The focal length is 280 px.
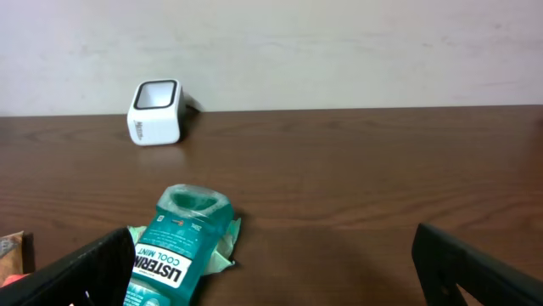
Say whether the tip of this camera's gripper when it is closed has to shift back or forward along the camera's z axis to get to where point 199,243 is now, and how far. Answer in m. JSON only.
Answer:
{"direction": "forward", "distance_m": 0.139}

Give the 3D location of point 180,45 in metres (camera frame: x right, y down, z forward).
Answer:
(-0.172, -0.206, 0.533)

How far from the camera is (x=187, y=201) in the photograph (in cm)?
25.8

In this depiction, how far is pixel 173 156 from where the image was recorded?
1.478ft

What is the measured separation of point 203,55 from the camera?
0.54 m

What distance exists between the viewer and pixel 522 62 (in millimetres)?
520

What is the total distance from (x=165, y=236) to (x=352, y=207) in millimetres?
212

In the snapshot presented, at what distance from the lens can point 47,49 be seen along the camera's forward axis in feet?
1.81

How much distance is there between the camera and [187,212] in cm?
24.7

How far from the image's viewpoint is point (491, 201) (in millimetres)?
326

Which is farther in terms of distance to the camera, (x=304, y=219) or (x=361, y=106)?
(x=361, y=106)

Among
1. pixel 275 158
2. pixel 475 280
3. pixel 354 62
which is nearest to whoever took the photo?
pixel 475 280

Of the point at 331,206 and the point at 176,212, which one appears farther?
the point at 331,206

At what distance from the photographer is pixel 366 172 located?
15.22 inches

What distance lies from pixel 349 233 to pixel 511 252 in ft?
0.50

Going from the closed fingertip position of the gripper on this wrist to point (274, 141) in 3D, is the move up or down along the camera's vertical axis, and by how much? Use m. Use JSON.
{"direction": "up", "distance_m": 0.053}

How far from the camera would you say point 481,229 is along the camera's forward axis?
291 millimetres

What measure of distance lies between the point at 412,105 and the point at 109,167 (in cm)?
58.2

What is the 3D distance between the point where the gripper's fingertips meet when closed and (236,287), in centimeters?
18.3

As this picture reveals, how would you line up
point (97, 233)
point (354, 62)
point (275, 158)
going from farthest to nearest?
point (354, 62) → point (275, 158) → point (97, 233)

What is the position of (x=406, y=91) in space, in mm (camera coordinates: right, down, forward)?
(279, -122, 555)

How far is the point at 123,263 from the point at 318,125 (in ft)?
1.51

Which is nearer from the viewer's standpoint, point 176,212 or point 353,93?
point 176,212

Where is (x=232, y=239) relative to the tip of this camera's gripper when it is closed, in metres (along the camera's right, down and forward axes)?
(-0.038, 0.056, 0.190)

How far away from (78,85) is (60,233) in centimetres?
39.4

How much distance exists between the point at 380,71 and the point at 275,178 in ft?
1.06

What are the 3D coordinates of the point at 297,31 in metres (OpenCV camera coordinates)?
(0.052, -0.222, 0.508)
